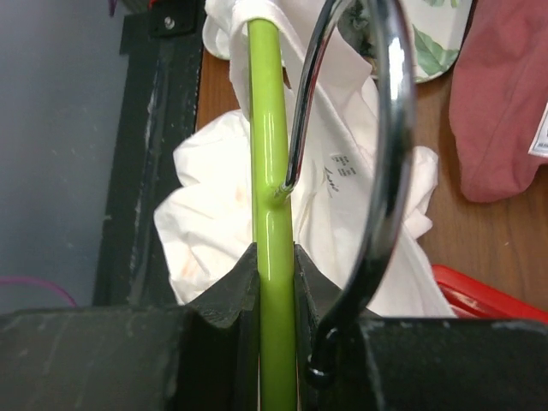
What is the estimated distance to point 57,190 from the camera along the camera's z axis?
45.0 cm

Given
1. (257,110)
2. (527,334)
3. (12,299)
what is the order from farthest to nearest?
(12,299) > (257,110) > (527,334)

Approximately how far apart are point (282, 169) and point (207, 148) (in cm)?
26.9

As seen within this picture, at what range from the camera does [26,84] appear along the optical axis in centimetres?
50.6

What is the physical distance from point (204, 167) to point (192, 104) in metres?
0.122

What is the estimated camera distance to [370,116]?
1.020 feet

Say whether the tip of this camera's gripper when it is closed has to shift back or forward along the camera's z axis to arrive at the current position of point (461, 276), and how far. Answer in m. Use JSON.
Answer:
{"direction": "forward", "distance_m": 0.097}

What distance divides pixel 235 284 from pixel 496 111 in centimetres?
28.7

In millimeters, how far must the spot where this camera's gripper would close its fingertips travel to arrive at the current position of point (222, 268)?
205

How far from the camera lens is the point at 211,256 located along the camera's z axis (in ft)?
1.124

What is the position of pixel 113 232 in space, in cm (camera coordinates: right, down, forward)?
(-20.7, 2.7, 41.4)

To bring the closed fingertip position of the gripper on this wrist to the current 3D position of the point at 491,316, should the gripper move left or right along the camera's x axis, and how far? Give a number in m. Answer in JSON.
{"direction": "right", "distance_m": 0.023}

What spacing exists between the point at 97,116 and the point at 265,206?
17.58 inches

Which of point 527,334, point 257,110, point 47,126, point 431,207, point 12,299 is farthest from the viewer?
point 47,126

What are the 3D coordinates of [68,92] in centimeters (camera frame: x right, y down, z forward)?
(-30.9, -17.2, 48.3)

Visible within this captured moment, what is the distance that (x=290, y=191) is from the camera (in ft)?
0.351

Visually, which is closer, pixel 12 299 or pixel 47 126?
pixel 12 299

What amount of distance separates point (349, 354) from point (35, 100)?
0.614 meters

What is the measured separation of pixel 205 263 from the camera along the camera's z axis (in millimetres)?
345

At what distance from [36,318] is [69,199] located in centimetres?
48.2

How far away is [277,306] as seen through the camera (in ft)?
0.339

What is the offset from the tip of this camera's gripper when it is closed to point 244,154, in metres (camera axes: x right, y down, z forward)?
(-0.037, -0.077, 0.207)

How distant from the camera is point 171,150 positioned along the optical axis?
42.2cm

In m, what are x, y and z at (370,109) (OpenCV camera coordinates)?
(0.083, -0.094, 0.312)

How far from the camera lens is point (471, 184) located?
0.985ft

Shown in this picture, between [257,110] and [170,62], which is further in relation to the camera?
[170,62]

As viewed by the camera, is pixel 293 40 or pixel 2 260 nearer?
pixel 293 40
